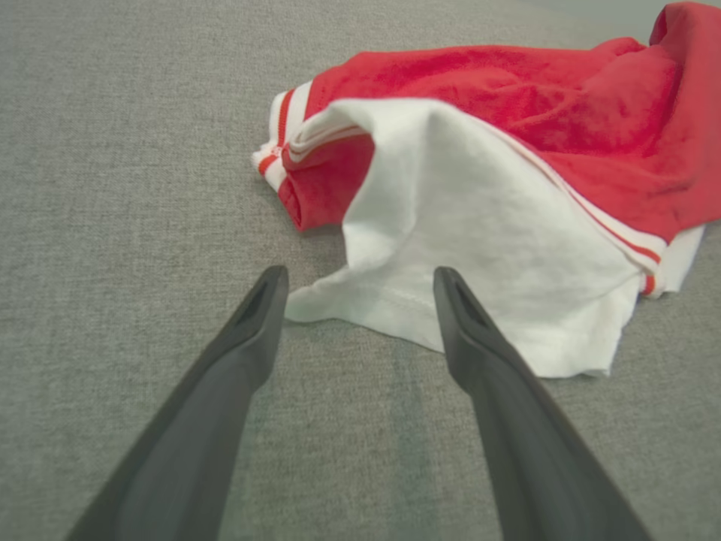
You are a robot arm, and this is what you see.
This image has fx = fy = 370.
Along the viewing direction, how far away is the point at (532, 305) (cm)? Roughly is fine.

13

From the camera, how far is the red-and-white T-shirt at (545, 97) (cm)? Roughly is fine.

16

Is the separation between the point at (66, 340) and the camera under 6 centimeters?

No.

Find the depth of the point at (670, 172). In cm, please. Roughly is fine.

16

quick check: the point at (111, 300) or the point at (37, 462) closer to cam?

point at (37, 462)

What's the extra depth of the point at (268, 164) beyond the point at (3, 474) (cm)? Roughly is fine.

5

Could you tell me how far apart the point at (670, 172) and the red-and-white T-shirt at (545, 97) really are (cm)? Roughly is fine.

7

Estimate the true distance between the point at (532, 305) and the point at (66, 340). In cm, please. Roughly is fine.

15

